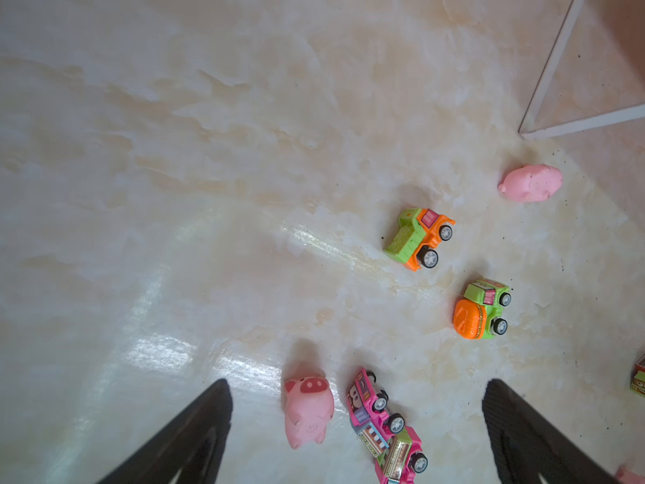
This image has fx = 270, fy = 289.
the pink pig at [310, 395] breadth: 3.1 cm.
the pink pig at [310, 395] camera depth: 17.6 cm.
